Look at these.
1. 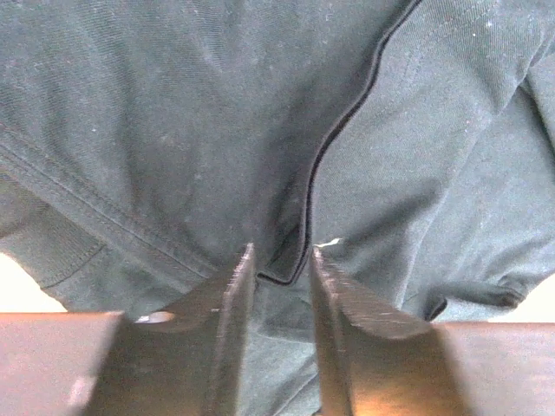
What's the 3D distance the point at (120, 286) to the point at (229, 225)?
about 5.6 cm
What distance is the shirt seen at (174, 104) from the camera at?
about 14.0 cm
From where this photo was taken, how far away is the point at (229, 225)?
about 16.3 cm
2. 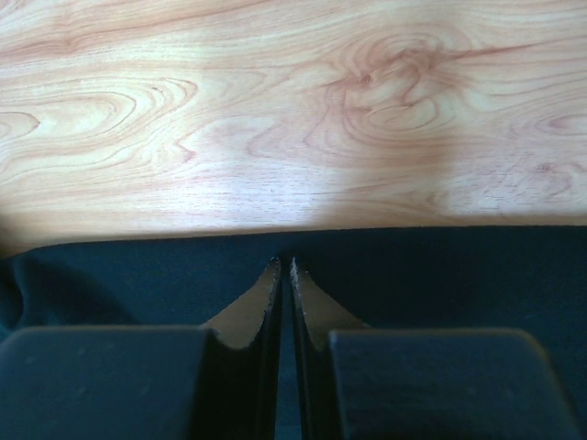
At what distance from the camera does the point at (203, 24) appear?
about 13.1 cm
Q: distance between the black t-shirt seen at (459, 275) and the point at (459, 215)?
about 2.2 cm
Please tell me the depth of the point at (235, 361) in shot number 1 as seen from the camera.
about 9.4 cm
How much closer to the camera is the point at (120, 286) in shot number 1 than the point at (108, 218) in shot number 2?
2.5 cm
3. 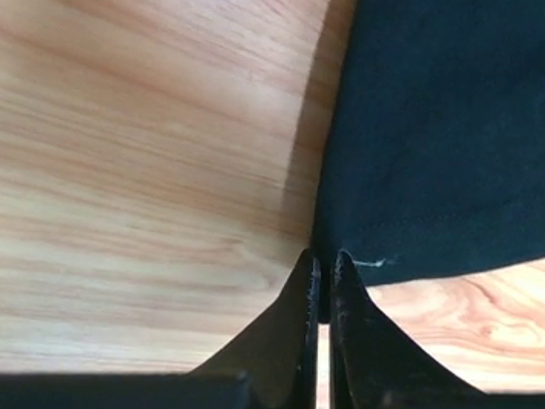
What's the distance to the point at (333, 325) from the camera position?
about 10.1 cm
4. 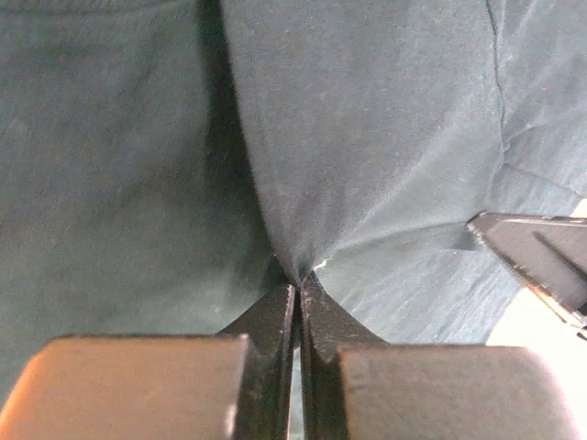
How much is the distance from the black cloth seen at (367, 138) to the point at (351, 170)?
about 1.7 cm
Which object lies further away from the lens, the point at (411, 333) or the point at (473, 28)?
the point at (411, 333)
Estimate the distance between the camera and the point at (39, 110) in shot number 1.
about 12.5 cm
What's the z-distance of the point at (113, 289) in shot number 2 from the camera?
about 18.5 cm
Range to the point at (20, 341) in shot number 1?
about 3.2 cm
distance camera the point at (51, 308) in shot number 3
about 13.1 cm
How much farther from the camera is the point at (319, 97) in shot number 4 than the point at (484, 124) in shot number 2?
2.9 cm
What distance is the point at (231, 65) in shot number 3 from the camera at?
about 11.7 cm
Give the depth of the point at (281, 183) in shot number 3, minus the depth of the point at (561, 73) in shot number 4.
-13.3 cm
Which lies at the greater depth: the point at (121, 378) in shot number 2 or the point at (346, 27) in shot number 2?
the point at (346, 27) in shot number 2
